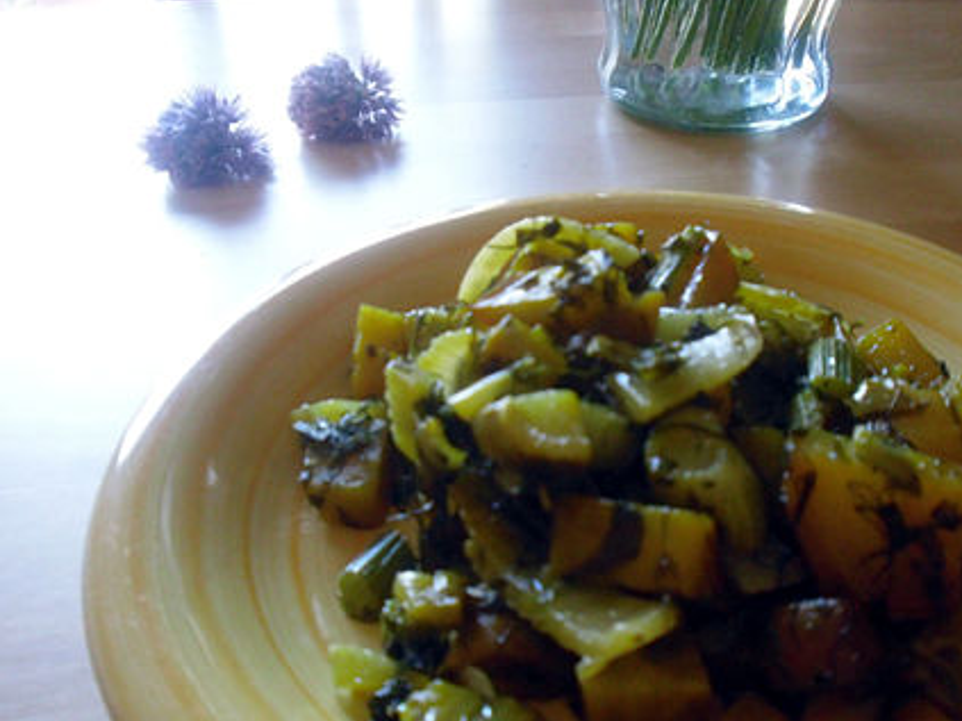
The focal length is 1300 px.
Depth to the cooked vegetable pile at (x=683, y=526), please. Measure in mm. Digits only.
238

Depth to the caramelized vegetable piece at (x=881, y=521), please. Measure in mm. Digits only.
243

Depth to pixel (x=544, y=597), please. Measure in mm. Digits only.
242

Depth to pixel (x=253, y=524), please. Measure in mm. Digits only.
280

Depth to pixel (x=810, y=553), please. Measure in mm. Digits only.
246

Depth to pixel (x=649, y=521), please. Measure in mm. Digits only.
239

